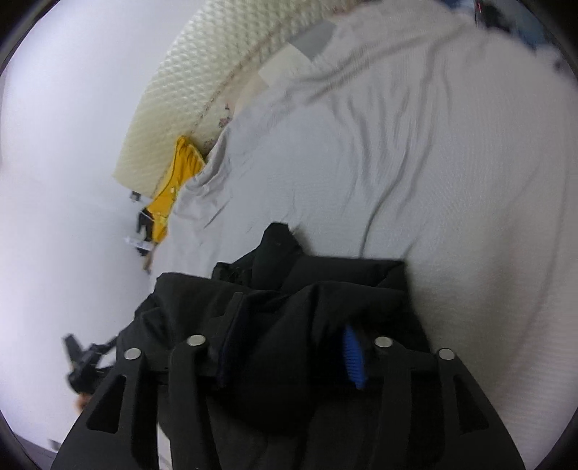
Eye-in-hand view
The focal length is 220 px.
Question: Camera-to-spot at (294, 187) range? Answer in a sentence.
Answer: The image puts the spot at (294, 187) at a depth of 17.2 inches.

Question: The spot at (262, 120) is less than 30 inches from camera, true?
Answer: yes

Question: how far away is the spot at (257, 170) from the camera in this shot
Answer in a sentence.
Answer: The camera is separated from the spot at (257, 170) by 21.8 inches.

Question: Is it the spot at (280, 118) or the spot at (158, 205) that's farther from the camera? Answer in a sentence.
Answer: Between the spot at (158, 205) and the spot at (280, 118), the one that lies farther from the camera is the spot at (158, 205).

